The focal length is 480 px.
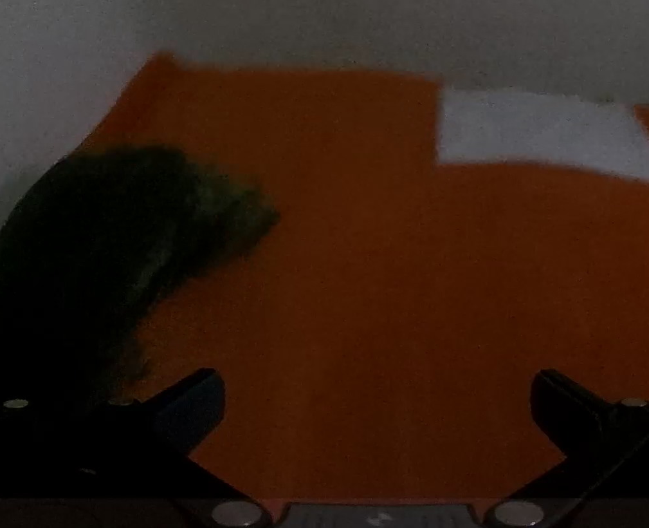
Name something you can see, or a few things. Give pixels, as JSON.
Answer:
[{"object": "white pillow", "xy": [551, 136]}, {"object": "orange bed", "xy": [416, 277]}, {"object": "dark crumpled garment", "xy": [88, 258]}]

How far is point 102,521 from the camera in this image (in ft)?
0.18

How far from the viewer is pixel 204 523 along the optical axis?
5.8cm

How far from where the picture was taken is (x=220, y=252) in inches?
24.87

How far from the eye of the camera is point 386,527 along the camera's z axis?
5.6 cm

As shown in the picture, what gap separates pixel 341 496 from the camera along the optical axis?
0.42m

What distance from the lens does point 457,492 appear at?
1.360 feet

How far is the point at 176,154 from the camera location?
66.1 cm
